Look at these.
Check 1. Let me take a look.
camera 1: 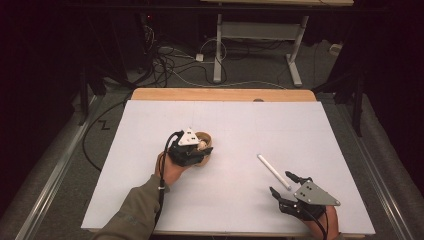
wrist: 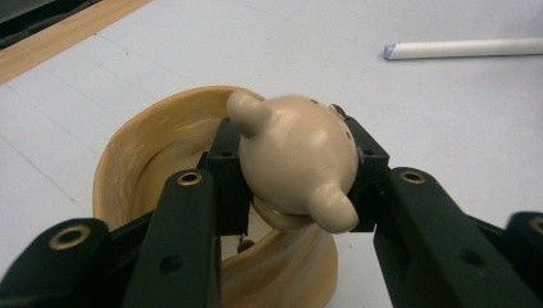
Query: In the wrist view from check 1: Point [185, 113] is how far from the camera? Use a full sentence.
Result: The scene depth at point [185, 113] is 0.101 m.
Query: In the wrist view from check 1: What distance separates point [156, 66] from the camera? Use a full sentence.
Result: Seen from the camera, point [156, 66] lies at a depth of 0.244 m.
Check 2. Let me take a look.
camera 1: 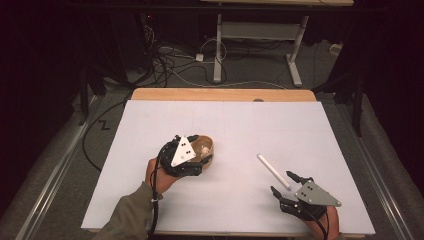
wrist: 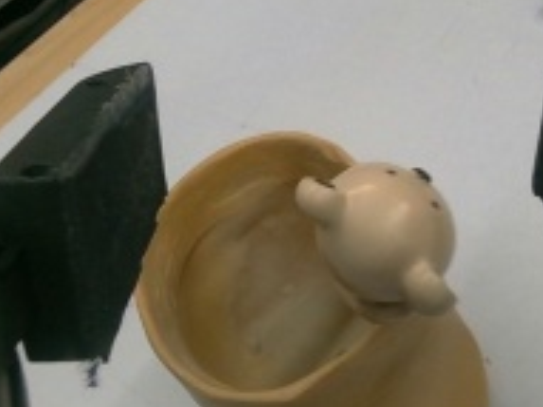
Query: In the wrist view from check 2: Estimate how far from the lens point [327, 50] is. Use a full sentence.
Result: The camera sees point [327, 50] at a depth of 0.310 m.
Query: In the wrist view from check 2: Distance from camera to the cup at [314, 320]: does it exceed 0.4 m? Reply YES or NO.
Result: NO
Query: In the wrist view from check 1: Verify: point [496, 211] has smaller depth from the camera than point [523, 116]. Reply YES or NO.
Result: YES
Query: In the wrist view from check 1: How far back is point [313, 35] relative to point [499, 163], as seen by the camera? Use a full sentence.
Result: The difference in camera distance, point [313, 35] minus point [499, 163], is 0.088 m.
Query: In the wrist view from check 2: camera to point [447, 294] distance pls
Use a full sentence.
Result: The camera is separated from point [447, 294] by 0.109 m.
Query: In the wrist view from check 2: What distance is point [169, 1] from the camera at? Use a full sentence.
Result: From the lens, point [169, 1] is about 0.399 m away.
